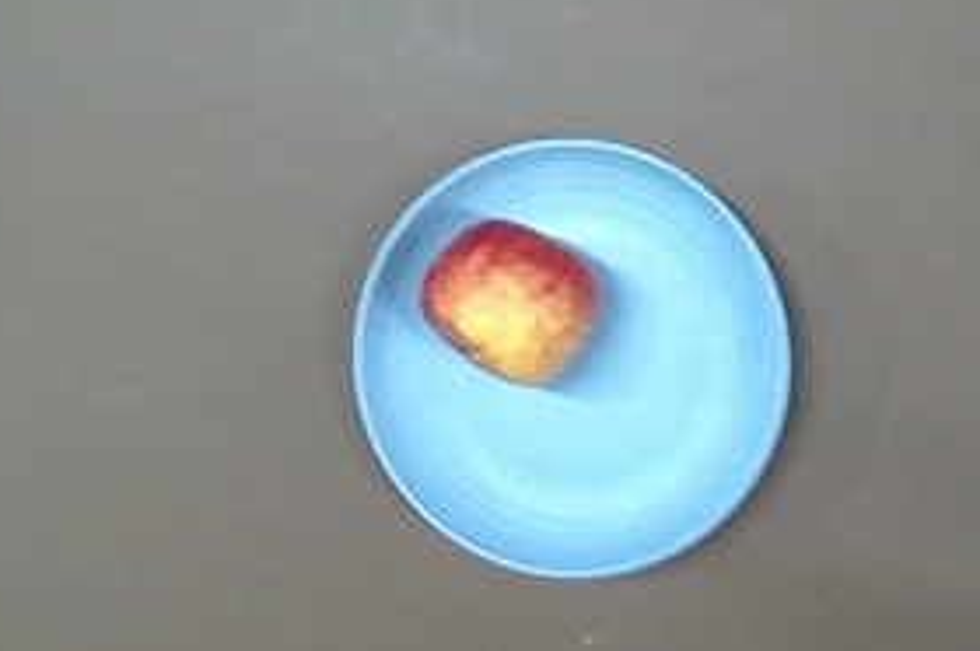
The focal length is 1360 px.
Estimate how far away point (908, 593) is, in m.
0.631
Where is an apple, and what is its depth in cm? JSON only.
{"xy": [505, 299], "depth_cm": 54.2}
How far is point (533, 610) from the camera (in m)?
0.656
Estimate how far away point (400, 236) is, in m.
0.626
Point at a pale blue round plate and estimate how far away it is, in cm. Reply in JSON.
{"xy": [600, 474], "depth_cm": 63.9}
